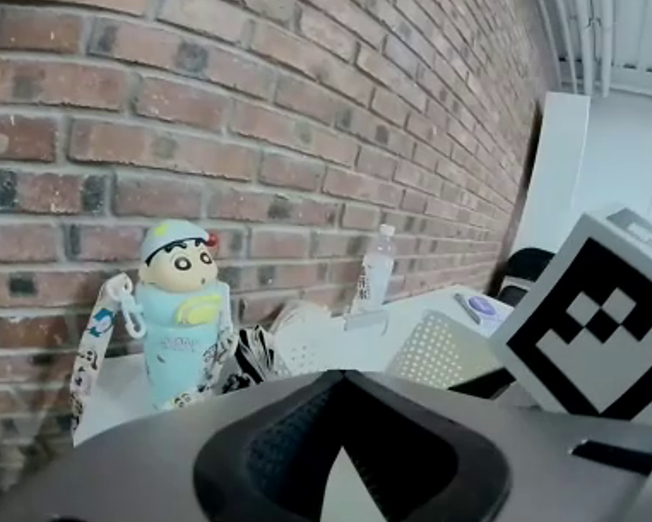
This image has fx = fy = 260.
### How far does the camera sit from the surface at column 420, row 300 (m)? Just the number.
0.775

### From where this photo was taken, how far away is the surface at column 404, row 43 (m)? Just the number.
0.420

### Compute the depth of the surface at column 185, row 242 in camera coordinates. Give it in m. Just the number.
0.204

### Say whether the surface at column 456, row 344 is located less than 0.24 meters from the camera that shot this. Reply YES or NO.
NO

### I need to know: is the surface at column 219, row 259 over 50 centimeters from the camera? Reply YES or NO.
NO

